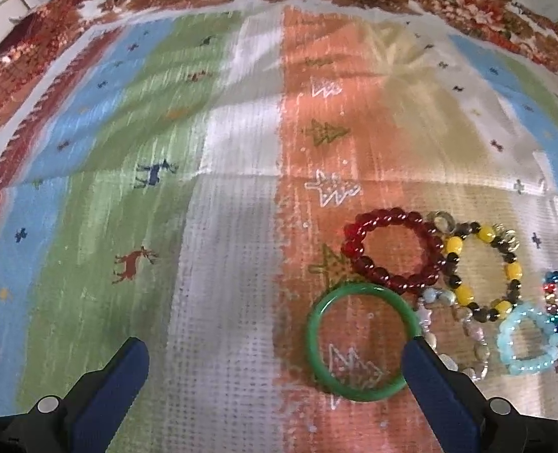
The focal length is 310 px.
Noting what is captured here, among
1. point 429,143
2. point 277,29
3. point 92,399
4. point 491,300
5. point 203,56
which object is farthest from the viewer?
point 277,29

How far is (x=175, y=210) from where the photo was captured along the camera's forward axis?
0.222 m

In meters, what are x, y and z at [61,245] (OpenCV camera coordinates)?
(-0.174, 0.011, 0.205)

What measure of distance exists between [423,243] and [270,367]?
0.455 ft

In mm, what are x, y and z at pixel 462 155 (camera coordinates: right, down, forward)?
(177, -73, 260)

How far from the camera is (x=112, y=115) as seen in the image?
0.292 m

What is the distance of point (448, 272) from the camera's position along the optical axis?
196mm

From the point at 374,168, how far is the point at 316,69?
0.166m

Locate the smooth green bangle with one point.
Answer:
(358, 342)

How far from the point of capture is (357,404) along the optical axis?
153 millimetres

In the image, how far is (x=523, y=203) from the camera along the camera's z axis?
0.759 feet

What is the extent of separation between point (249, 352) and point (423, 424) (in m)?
0.116

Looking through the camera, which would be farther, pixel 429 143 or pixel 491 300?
pixel 429 143

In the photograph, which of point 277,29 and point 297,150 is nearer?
point 297,150

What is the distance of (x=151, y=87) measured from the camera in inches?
12.54

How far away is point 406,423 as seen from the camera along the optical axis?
145mm

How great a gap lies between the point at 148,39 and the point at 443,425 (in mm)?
558

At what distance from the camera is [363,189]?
23.8 centimetres
